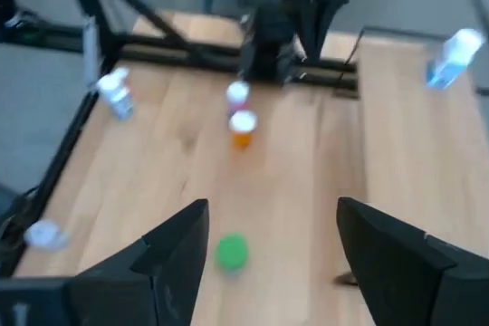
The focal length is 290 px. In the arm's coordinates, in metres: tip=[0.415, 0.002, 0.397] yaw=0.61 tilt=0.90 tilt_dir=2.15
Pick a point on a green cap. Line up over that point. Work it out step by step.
Green cap: pixel (232, 249)
Going straight down, the gripper lands at: (244, 304)
Gap right in the picture ≈ -0.021 m
Gap up in the picture ≈ 0.061 m
Picture right, in the arm's axes = (cos(yaw), sin(yaw)) = (cos(0.61), sin(0.61)) = (0.820, 0.573)
Picture up, in the arm's axes = (-sin(yaw), cos(yaw)) = (-0.573, 0.820)
Move = gap right * picture right + gap up * picture up = -0.021 * (0.820, 0.573) + 0.061 * (-0.573, 0.820) = (-0.052, 0.038) m
New position = tip + move = (0.415, 0.002) + (-0.052, 0.038) = (0.363, 0.040) m
Distance to move = sqrt((-0.052)^2 + 0.038^2) = 0.064 m
Lined up already (within 0.02 m)? 0.064 >= 0.02, so no
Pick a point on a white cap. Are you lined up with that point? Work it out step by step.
White cap: pixel (244, 119)
Going straight down, the gripper lands at: (244, 304)
Gap right in the picture ≈ -0.007 m
Gap up in the picture ≈ 0.305 m
Picture right, in the arm's axes = (cos(yaw), sin(yaw)) = (cos(0.61), sin(0.61)) = (0.820, 0.573)
Picture up, in the arm's axes = (-sin(yaw), cos(yaw)) = (-0.573, 0.820)
Move = gap right * picture right + gap up * picture up = -0.007 * (0.820, 0.573) + 0.305 * (-0.573, 0.820) = (-0.181, 0.246) m
New position = tip + move = (0.415, 0.002) + (-0.181, 0.246) = (0.234, 0.248) m
Distance to move = sqrt((-0.181)^2 + 0.246^2) = 0.305 m
Lined up (within 0.02 m)? 0.305 >= 0.02, so no
